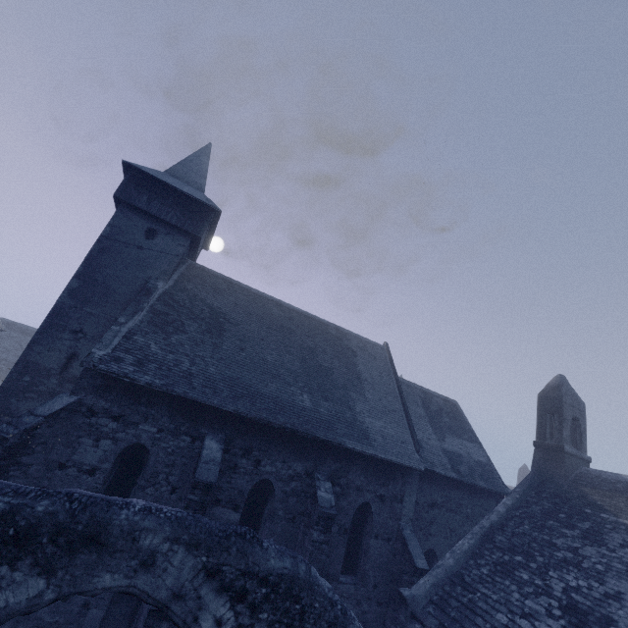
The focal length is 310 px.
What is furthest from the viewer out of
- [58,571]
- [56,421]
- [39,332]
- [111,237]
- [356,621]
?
[111,237]

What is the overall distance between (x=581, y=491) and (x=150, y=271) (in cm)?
1941

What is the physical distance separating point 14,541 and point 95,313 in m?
8.57

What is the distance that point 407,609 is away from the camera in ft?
33.9

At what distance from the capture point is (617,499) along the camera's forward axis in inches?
442

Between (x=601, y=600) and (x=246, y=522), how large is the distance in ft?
34.2

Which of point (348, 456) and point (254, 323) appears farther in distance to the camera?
point (254, 323)

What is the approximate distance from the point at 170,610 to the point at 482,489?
14.9m

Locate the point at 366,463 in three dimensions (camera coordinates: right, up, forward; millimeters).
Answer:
(2141, -6102, 12805)

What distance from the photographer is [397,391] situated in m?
16.9

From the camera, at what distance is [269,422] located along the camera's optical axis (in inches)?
432

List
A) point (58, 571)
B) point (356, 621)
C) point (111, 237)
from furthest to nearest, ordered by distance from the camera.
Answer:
point (111, 237)
point (356, 621)
point (58, 571)

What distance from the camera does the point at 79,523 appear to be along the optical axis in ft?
18.5

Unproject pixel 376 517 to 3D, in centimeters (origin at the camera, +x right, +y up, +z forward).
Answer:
(247, -808, 1246)

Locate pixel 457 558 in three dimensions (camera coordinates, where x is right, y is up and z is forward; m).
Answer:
(5.22, -8.89, 11.40)

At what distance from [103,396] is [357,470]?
9.48 meters

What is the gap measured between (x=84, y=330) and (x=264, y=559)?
1036 centimetres

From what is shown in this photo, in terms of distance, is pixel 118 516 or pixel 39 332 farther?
pixel 39 332

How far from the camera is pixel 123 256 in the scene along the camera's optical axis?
13.0 meters

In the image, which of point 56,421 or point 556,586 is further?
point 556,586

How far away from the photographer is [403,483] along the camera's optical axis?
13.3m

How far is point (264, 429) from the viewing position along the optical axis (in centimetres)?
1142

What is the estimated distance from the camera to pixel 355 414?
13.9m
